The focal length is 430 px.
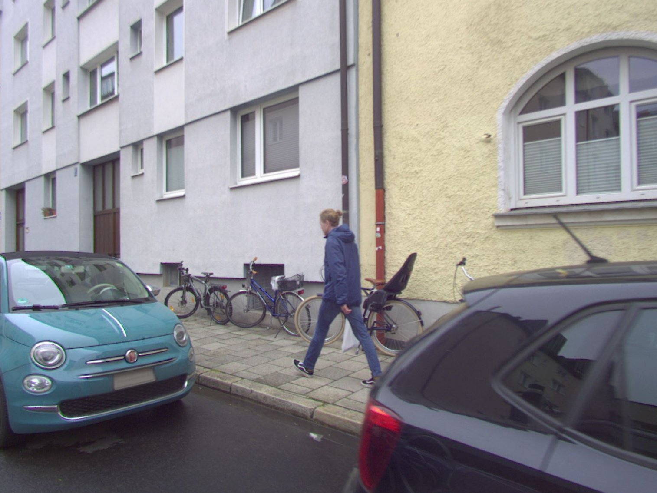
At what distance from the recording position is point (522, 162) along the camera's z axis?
5.12 m

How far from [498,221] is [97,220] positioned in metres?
11.2

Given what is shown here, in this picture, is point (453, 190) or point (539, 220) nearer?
point (539, 220)

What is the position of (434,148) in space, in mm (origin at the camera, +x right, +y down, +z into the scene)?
(1310, -1186, 5504)

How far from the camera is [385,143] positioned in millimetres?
5937

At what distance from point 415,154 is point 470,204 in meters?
0.96

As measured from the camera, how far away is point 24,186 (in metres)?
15.4

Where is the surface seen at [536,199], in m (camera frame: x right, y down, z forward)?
(2.31, -0.51, 5.01)

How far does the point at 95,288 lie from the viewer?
443 cm

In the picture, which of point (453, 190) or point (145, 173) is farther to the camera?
point (145, 173)

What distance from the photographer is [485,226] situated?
202 inches

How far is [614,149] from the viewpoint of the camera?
465 centimetres

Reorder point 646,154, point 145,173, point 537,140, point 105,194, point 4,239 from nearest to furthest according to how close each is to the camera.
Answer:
point 646,154
point 537,140
point 145,173
point 105,194
point 4,239

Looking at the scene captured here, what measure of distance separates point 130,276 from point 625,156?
5.21m

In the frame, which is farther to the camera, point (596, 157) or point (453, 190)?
point (453, 190)

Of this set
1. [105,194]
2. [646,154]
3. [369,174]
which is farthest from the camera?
[105,194]

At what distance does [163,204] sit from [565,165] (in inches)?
295

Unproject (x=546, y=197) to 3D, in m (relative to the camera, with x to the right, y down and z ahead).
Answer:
(2.39, -0.52, 4.95)

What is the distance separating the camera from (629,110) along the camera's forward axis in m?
4.51

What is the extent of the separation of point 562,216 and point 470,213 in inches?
37.4

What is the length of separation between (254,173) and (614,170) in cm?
534

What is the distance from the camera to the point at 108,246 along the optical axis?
11.7m

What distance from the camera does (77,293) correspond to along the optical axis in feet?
16.3
